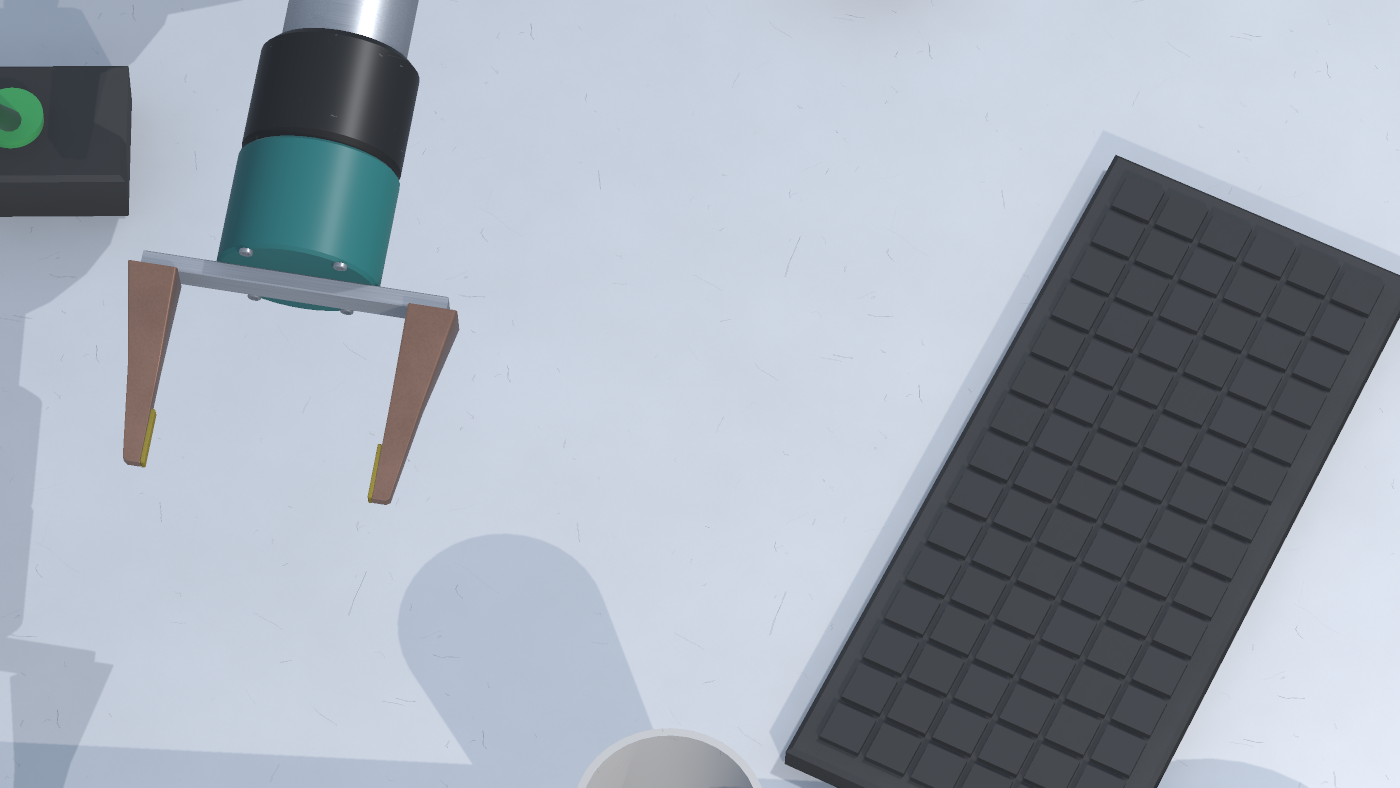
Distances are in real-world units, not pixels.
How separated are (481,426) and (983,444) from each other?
19.6 centimetres

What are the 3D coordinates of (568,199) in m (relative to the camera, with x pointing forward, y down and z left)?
(2.498, -0.078, 0.052)

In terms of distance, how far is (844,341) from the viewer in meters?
2.468

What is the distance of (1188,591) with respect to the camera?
2.394 metres

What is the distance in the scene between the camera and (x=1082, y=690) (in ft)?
7.781

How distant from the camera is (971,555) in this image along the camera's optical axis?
94.63 inches

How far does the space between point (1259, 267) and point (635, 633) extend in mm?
292

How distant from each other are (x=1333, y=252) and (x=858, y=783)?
30.4 centimetres

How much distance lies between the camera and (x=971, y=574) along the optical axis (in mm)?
2396

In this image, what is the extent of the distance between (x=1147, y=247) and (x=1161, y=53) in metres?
0.105

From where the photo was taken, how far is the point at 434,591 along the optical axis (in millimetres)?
2406

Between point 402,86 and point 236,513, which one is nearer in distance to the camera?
point 402,86

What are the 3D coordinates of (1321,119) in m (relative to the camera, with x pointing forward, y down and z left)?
(2.526, -0.111, -0.251)

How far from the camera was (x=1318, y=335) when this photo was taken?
2.454 m

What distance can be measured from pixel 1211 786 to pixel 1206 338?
0.623 feet

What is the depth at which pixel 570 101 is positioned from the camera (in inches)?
99.29

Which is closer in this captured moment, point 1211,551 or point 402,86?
point 402,86

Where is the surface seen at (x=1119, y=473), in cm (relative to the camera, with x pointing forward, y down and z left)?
(242.0, 3.1, -16.2)

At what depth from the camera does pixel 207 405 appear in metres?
2.446

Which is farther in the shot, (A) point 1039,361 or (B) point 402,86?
(A) point 1039,361

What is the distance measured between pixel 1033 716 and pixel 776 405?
0.573 feet
